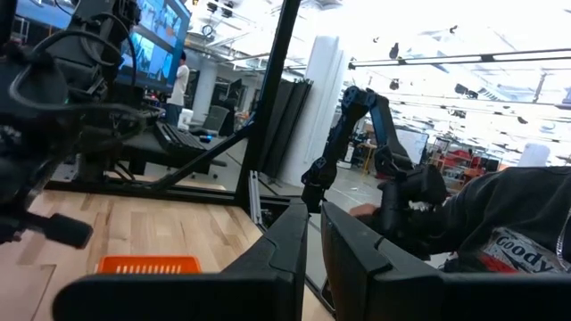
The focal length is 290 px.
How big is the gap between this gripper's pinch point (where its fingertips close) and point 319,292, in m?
0.374

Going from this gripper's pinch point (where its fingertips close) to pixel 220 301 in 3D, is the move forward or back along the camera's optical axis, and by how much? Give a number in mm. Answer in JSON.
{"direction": "back", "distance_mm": 74}

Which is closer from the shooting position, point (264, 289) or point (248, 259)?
point (264, 289)

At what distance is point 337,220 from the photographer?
3.42 inches

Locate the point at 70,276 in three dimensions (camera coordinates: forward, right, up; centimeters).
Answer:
(33.9, -25.8, -13.5)

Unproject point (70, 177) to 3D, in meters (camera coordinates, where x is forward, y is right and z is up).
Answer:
(0.551, -0.419, -0.028)

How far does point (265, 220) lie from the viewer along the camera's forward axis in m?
0.666

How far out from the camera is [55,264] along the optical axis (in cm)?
35.1

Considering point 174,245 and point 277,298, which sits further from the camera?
point 174,245

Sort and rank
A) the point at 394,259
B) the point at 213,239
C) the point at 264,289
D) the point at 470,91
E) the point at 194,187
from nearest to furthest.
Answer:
the point at 264,289 < the point at 394,259 < the point at 213,239 < the point at 194,187 < the point at 470,91

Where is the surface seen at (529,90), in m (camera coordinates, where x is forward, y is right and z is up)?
(3.621, 3.062, 0.928)

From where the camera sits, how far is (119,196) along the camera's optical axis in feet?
1.877

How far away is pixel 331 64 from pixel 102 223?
9.179ft

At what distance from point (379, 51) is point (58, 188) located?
14.872ft

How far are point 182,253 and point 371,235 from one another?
432 mm

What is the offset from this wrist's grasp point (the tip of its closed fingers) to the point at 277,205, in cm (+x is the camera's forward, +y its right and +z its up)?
(60.4, -3.5, -8.4)

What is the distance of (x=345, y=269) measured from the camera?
0.075m

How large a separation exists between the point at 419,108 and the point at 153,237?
4427mm

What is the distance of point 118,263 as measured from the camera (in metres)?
0.313

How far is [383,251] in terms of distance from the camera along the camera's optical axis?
6.7cm

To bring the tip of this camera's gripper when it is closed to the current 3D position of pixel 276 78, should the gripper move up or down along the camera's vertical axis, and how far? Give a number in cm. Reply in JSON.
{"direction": "up", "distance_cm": 21.0}

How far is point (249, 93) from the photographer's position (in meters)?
3.795

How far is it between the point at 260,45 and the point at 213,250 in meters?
4.130

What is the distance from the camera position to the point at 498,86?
3.750m

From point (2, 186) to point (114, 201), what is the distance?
0.344 meters

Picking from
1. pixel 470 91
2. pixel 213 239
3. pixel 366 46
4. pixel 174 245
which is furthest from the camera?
pixel 366 46
